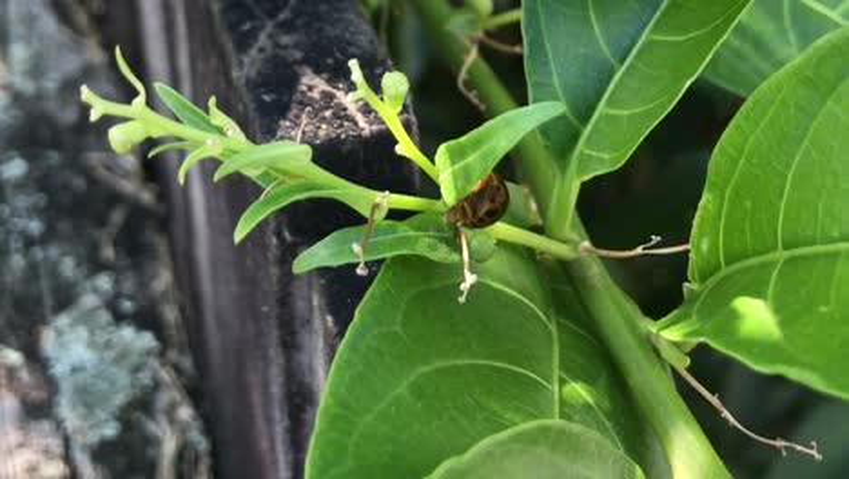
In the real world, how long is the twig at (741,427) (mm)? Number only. 19
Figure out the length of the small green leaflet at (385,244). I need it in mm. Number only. 16
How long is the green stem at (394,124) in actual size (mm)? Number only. 15
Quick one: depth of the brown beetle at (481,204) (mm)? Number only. 188
